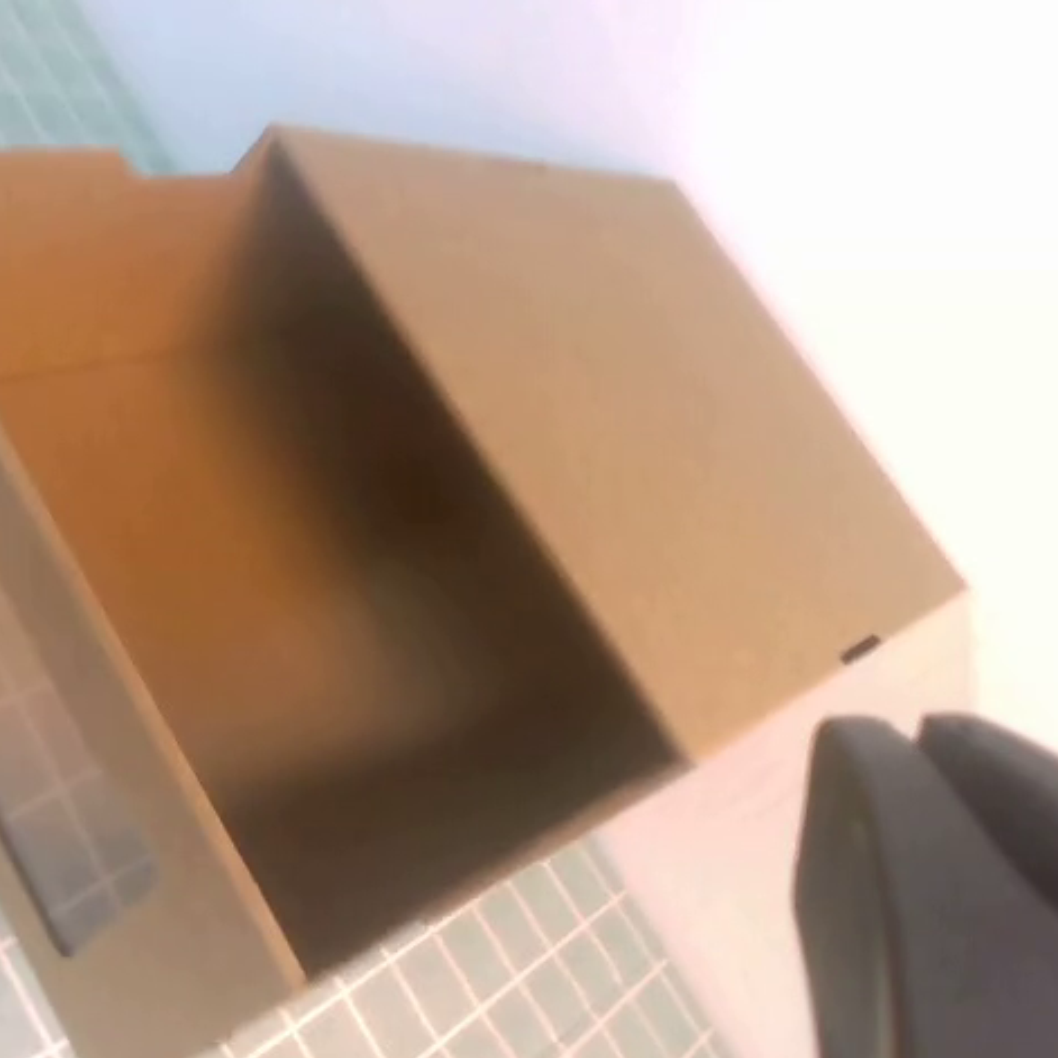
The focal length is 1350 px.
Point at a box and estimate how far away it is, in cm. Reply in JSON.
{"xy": [324, 517], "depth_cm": 60.8}
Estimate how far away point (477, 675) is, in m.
0.61
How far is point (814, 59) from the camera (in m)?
0.69
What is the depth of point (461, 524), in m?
0.65
